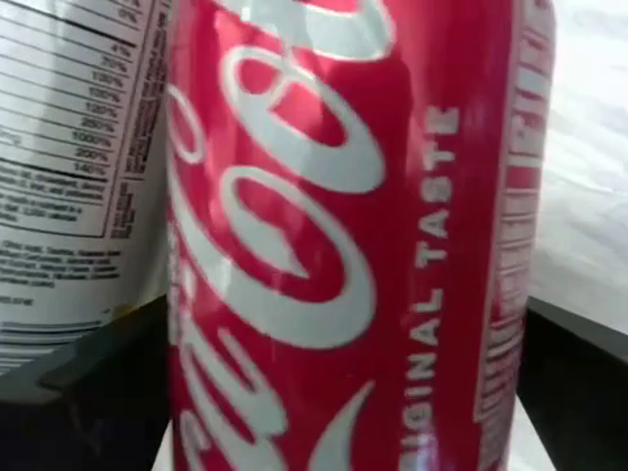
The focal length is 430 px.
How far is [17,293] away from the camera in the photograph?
0.274 ft

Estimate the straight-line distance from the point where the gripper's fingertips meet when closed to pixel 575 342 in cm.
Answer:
4.9

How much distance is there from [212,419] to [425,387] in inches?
1.25

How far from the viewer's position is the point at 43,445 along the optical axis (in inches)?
2.12

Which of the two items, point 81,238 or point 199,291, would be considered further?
point 81,238

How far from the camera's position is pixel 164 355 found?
8.5 cm

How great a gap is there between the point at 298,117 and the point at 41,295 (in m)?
0.07

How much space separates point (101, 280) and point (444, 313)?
2.72 inches

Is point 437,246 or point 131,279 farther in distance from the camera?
point 131,279

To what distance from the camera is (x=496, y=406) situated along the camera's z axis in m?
0.07

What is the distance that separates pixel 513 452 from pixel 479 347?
0.08 metres

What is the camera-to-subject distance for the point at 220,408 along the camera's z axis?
6.3 centimetres

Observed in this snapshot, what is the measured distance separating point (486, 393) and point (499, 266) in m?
0.02

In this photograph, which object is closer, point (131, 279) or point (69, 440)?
point (69, 440)

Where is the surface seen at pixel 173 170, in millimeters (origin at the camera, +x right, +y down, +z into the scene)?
(-22, -10, 66)

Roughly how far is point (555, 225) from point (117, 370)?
104 millimetres

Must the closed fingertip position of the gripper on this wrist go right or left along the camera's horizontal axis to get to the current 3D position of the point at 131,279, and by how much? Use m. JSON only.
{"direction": "left", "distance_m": 0.049}

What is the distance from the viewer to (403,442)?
0.06 meters

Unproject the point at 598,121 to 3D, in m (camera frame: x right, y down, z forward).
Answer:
(0.068, -0.027, 0.102)

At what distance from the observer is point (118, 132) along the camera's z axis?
0.08 metres

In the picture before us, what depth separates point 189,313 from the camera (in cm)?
6.4

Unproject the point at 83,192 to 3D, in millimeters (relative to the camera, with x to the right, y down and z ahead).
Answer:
(-44, -8, 81)

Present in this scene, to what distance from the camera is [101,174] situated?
8.2cm

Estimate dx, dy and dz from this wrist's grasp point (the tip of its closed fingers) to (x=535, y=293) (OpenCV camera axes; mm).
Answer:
(48, -4, 2)
